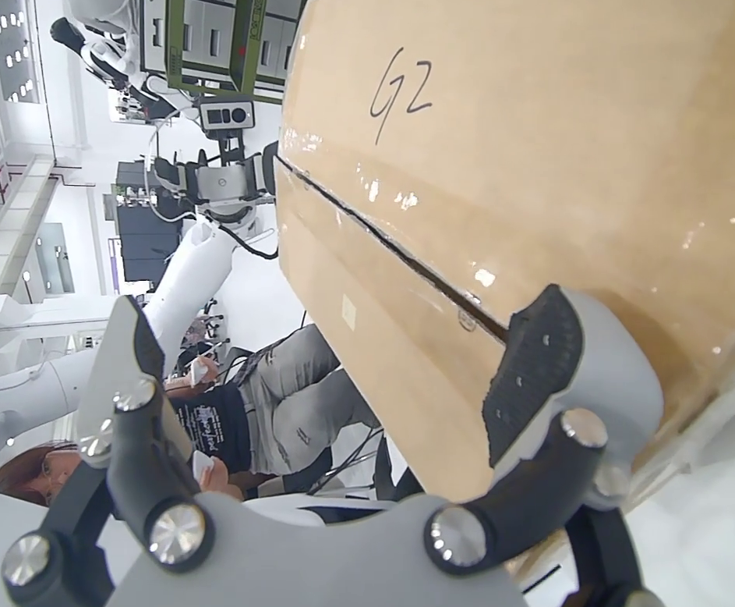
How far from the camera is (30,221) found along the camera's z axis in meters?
4.87

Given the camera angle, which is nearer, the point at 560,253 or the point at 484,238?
the point at 560,253

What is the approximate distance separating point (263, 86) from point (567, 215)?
2020 millimetres

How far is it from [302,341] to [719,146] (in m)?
1.05

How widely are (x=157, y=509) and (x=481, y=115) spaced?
0.462 ft

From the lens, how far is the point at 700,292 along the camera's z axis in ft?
0.27

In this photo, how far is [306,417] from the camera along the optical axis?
102.1 cm

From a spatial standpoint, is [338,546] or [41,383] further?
[41,383]

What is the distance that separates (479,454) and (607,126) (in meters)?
0.12

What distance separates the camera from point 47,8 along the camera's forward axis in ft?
13.30

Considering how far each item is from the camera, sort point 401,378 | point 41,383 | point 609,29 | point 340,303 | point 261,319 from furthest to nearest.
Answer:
point 261,319 > point 41,383 > point 340,303 > point 401,378 > point 609,29

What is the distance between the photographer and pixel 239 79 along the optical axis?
1.55 metres

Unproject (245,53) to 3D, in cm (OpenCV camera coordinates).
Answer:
(-52.9, -107.8, 147.4)

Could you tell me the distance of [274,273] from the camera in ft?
8.73

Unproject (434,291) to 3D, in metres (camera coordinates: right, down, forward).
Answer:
(0.027, -0.005, 0.156)

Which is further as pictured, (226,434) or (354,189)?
(226,434)

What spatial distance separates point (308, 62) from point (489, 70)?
7.39 inches

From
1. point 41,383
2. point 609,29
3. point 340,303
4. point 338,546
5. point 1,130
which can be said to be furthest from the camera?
point 1,130

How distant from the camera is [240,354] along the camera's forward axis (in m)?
1.32

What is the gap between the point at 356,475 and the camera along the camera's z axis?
1.26 meters

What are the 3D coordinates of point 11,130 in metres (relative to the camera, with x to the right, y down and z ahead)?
(-5.257, -2.526, 4.682)

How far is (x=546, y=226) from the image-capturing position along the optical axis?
4.27 inches

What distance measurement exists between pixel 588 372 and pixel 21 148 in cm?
746.1
